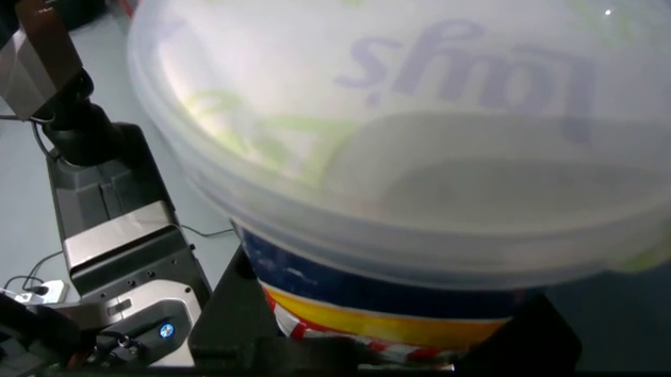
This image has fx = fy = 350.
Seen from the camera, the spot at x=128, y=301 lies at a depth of 43.0 centimeters.
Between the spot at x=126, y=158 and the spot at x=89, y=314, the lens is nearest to the spot at x=89, y=314.
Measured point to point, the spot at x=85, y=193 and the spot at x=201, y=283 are 22.6 centimeters apart.
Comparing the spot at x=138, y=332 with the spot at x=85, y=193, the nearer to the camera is the spot at x=138, y=332.
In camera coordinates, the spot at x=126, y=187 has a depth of 51.0 centimeters.
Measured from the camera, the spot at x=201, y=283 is 45.2 centimeters away.
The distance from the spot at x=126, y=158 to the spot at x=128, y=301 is 22.6 centimeters.
